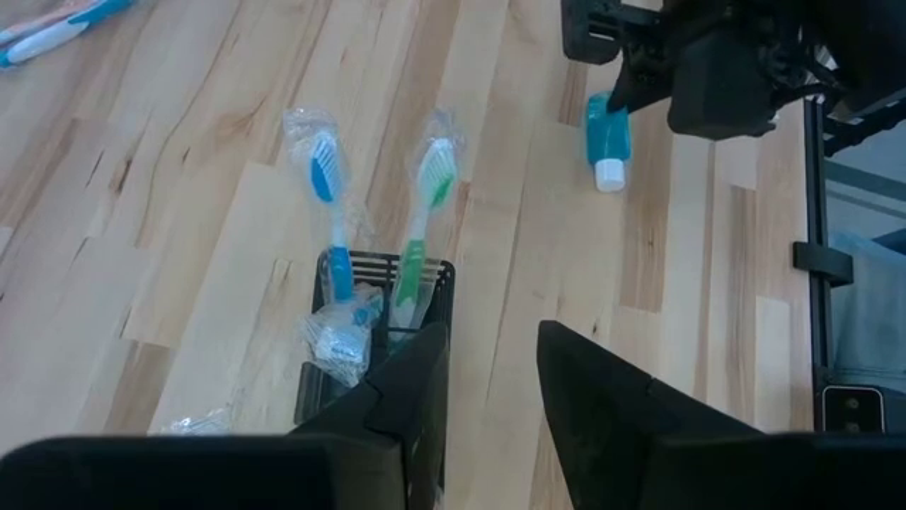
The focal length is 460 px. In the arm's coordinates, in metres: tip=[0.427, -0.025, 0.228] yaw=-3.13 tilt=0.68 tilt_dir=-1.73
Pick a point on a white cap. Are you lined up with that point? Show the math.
White cap: pixel (609, 167)
Spot straight below the gripper: (426, 387)
Offset right in the picture ≈ 0.144 m
Offset up in the picture ≈ 0.171 m
Picture right, in the arm's axes = (cos(yaw), sin(yaw)) = (cos(-3.13), sin(-3.13)) = (-1.000, -0.012)
Picture up, in the arm's axes = (-sin(yaw), cos(yaw)) = (0.012, -1.000)
Move = offset right × picture right + offset up × picture up = 0.144 × (-1.000, -0.012) + 0.171 × (0.012, -1.000) = (-0.142, -0.173) m
Target = tip + move = (0.427, -0.025) + (-0.142, -0.173) = (0.285, -0.198) m
Distance to move = √((-0.142)² + (-0.173)²) = 0.224 m
Lined up (within 0.02 m)? 0.224 ≥ 0.02, so no
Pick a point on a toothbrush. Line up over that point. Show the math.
Toothbrush: pixel (329, 179)
Spot straight below the gripper: (426, 387)
Offset right in the picture ≈ -0.054 m
Offset up in the picture ≈ 0.077 m
Picture right, in the arm's axes = (cos(yaw), sin(yaw)) = (cos(-3.13), sin(-3.13)) = (-1.000, -0.012)
Picture up, in the arm's axes = (-sin(yaw), cos(yaw)) = (0.012, -1.000)
Move = offset right × picture right + offset up × picture up = -0.054 × (-1.000, -0.012) + 0.077 × (0.012, -1.000) = (0.055, -0.076) m
Target = tip + move = (0.427, -0.025) + (0.055, -0.076) = (0.482, -0.101) m
Distance to move = √(0.055² + (-0.076)²) = 0.094 m
Already lined up (within 0.02 m)? 0.094 ≥ 0.02, so no
